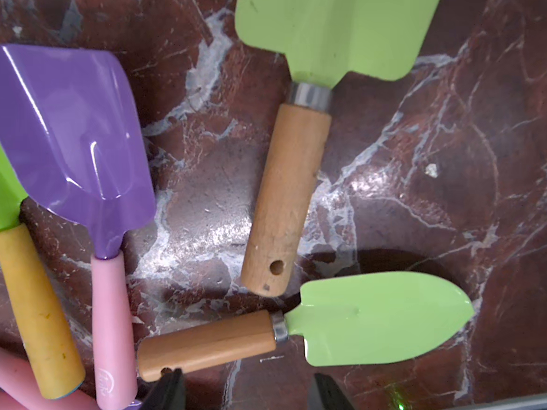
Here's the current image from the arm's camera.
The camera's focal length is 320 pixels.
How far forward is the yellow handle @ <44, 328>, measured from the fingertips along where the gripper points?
7.2 centimeters
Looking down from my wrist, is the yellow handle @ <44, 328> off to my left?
Yes
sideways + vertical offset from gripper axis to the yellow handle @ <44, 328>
Left by 11.8 centimeters, down by 5.4 centimeters
